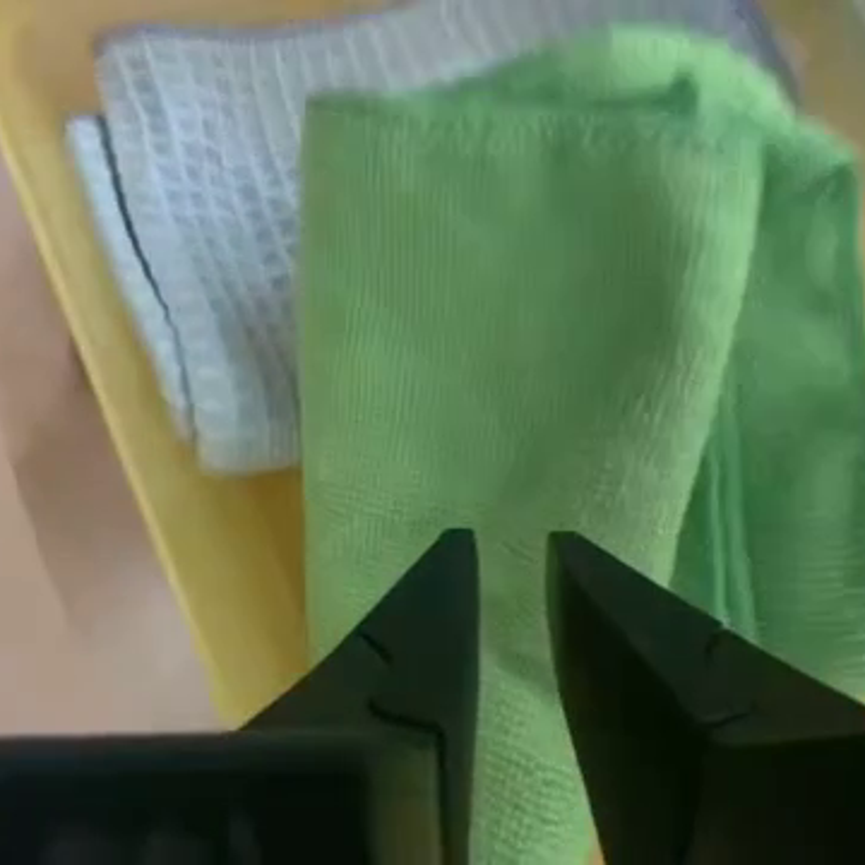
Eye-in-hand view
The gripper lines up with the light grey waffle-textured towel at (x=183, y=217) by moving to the left.
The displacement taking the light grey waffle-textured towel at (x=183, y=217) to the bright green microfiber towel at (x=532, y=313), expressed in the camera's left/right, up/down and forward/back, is 8.0 cm right, 3.2 cm down and 5.0 cm back.
